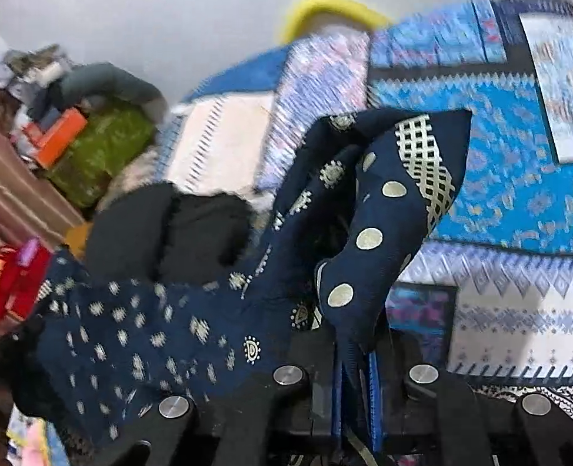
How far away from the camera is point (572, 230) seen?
0.248 metres

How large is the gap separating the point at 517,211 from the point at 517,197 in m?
0.019

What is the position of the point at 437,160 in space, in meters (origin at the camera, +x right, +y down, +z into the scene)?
(0.046, -0.022, 0.104)

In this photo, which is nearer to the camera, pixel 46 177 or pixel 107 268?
pixel 107 268

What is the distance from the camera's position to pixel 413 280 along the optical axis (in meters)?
0.268

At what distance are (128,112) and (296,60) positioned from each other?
1.301 meters

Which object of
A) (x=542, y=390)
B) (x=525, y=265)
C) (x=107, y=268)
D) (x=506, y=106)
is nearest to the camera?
(x=542, y=390)

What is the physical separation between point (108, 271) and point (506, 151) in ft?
1.645

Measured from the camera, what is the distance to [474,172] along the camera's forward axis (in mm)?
338

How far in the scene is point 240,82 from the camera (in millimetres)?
597

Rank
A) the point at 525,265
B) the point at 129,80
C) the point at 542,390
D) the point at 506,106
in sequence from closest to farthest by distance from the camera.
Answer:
the point at 542,390, the point at 525,265, the point at 506,106, the point at 129,80

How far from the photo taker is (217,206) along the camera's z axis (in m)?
0.453

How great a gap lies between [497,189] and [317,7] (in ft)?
3.526

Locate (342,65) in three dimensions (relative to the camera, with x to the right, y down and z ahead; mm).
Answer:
(77, -247, 489)

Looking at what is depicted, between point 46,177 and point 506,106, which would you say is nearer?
point 506,106

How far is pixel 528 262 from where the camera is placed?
9.70 inches

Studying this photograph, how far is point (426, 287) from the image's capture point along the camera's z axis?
0.261m

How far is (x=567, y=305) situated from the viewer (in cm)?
20.7

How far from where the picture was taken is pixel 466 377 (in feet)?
0.715

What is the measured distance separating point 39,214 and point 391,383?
6.400ft

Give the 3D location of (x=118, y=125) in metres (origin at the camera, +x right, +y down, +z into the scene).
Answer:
(-0.802, -0.482, 1.518)

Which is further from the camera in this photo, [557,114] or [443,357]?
[557,114]

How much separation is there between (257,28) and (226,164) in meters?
0.962
